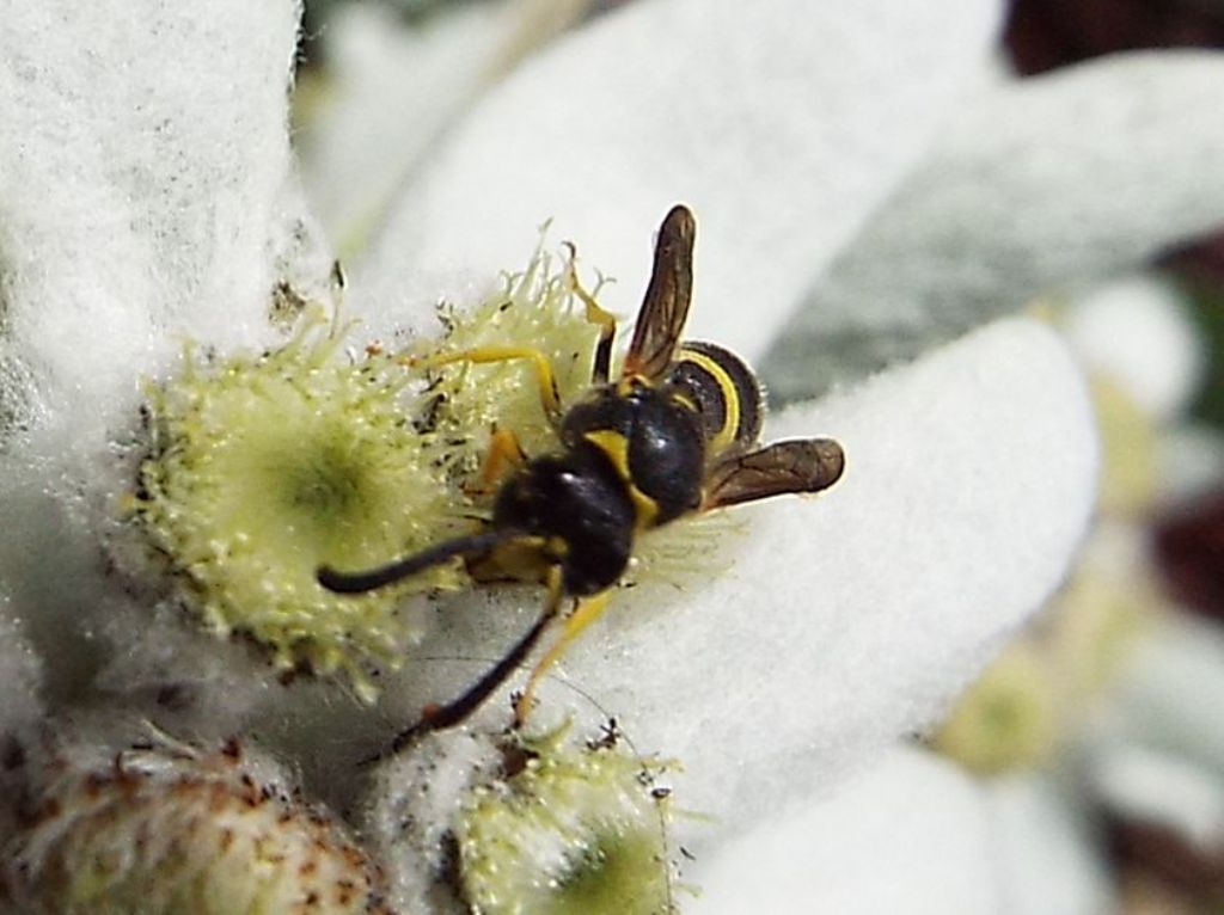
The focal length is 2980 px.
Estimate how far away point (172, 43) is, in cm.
5.5
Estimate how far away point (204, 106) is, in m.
0.056
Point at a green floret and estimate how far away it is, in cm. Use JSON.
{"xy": [298, 496], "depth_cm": 4.9}
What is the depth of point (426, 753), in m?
0.051
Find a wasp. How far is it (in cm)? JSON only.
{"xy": [612, 470], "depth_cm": 5.3}
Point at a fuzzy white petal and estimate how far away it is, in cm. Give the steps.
Location: (849, 578)
Edges: (632, 735), (1083, 403)
Size in pixels = √((1083 − 632)² + (735 − 403)²) = 560 px
Physical size ≈ 1.2 cm
Depth = focal length × physical size / size in pixels = 2980 × 1.2 / 560 = 6.4 cm
